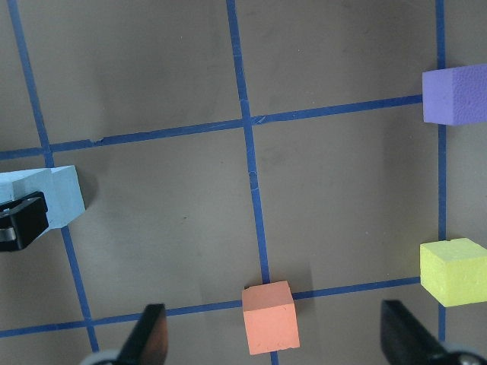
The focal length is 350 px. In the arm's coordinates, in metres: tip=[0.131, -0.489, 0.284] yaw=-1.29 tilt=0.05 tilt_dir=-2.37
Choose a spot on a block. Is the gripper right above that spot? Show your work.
Block: pixel (269, 311)
Where the gripper would land: (249, 193)
Error right in the image: about 0.018 m
Error up in the image: about -0.134 m
Image right, in the arm's axes = (cos(yaw), sin(yaw)) = (cos(-1.29), sin(-1.29)) = (0.277, -0.961)
Image up, in the arm's axes = (-sin(yaw), cos(yaw)) = (0.961, 0.277)
Move = error right * image right + error up * image up = 0.018 * (0.277, -0.961) + (-0.134) * (0.961, 0.277) = (-0.124, -0.054) m
Target = tip + move = (0.131, -0.489) + (-0.124, -0.054) = (0.007, -0.543) m
Length of the move = sqrt((-0.124)^2 + (-0.054)^2) = 0.135 m
Lined up (within 0.02 m)? 0.135 >= 0.02, so no
